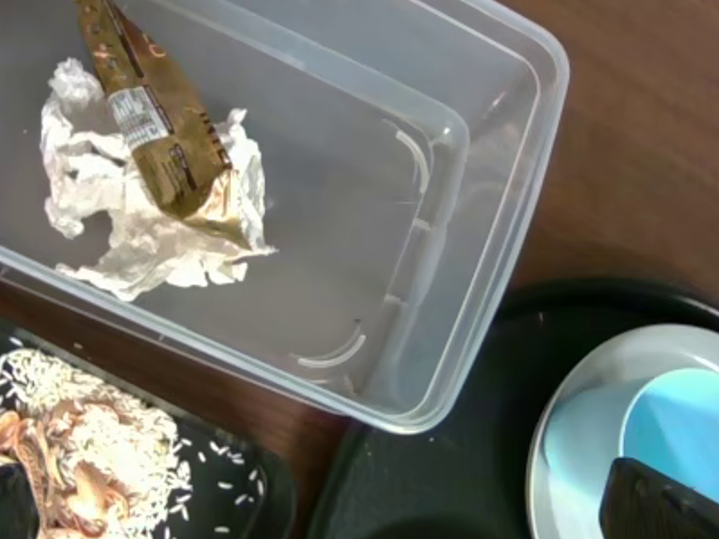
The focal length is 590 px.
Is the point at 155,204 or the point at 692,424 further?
the point at 692,424

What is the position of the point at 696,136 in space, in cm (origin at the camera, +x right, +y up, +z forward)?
(22.7, 9.0, 41.0)

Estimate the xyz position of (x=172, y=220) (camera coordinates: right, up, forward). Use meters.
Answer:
(-0.086, 0.022, 0.263)

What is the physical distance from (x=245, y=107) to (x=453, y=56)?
0.384ft

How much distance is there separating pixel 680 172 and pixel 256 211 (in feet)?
0.940

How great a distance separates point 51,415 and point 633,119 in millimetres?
393

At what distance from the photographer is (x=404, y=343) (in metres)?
0.308

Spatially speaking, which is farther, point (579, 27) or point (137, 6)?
point (579, 27)

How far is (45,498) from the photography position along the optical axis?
25.9 centimetres

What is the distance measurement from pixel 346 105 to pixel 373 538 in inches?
9.49

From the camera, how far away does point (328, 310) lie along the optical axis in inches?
12.53

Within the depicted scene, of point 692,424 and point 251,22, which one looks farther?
point 251,22

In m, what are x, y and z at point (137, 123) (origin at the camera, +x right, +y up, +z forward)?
(-0.103, 0.067, 0.266)

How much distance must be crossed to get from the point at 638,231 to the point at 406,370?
0.202m

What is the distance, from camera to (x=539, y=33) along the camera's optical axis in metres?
0.263

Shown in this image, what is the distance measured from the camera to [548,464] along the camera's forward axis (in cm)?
32.6

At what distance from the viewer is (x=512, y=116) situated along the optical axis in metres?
0.292

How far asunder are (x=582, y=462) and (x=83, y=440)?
24.6 centimetres

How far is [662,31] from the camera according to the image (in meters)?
0.424

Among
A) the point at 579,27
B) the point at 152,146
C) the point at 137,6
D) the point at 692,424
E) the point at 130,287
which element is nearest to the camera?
the point at 130,287

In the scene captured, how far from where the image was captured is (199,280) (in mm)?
285

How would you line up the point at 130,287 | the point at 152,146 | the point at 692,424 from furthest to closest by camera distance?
the point at 692,424, the point at 152,146, the point at 130,287

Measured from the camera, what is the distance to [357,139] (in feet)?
1.130
